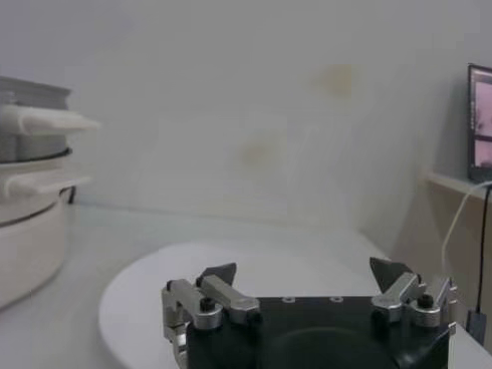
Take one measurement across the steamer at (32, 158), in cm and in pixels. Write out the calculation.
Real size ≈ 21.4 cm
Opposite edges: (32, 82), (32, 291)
Apparent size = 291 - 82 = 209 px
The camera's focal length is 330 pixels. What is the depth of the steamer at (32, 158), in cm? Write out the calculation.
Depth = focal length · real size / apparent size = 330 · 21.4 / 209 = 33.8 cm
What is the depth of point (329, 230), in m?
0.756
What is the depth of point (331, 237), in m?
0.709
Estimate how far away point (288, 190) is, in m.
0.734
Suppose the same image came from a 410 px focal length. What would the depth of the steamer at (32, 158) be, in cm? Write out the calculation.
Depth = focal length · real size / apparent size = 410 · 21.4 / 209 = 42.0 cm
